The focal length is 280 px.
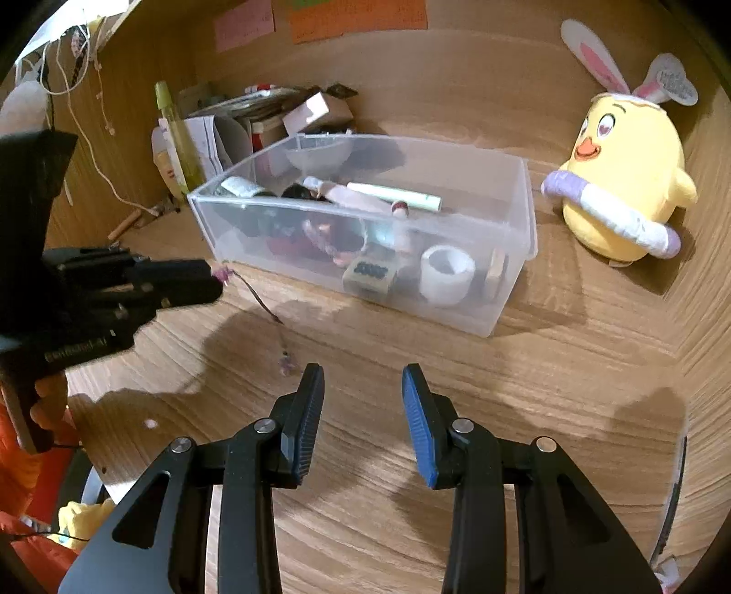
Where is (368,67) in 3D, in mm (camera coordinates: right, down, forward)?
(11, -326, 289)

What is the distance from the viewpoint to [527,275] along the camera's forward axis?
207 millimetres

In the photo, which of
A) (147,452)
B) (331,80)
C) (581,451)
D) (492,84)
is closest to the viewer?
(581,451)

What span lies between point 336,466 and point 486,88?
0.408 m

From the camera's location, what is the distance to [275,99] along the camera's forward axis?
0.292 metres

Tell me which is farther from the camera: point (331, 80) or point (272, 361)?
point (331, 80)

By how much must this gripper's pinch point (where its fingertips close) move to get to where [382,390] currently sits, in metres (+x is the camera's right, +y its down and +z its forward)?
(0.011, 0.013, 0.027)

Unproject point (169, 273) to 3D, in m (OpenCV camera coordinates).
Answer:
(-0.107, -0.017, 0.131)

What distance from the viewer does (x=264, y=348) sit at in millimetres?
183

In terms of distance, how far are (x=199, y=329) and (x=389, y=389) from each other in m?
0.154

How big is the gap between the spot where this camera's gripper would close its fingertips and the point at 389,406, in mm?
32

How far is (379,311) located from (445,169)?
0.163 m

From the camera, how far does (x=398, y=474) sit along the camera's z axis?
0.122m

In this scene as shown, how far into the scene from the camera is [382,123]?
34.9 cm

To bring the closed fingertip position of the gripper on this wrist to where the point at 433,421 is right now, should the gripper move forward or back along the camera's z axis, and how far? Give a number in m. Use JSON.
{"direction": "back", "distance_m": 0.044}

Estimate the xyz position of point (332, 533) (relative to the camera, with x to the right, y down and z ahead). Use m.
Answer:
(-0.014, 0.110, 0.102)

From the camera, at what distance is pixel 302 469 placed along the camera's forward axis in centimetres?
6.5

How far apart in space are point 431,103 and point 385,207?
0.190 m

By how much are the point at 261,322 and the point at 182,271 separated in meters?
0.074

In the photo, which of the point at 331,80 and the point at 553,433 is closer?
the point at 553,433

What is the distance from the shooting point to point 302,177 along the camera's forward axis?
32.2 centimetres

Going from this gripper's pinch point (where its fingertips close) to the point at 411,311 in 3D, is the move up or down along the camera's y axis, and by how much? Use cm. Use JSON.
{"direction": "up", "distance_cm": 3.1}

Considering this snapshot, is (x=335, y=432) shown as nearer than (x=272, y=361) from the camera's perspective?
Yes

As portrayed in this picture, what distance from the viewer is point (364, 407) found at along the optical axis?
0.150 metres

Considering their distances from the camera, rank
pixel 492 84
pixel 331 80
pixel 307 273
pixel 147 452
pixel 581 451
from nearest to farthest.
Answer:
1. pixel 581 451
2. pixel 147 452
3. pixel 307 273
4. pixel 492 84
5. pixel 331 80

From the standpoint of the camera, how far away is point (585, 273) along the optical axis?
7.92 inches

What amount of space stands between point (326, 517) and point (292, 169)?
1.099ft
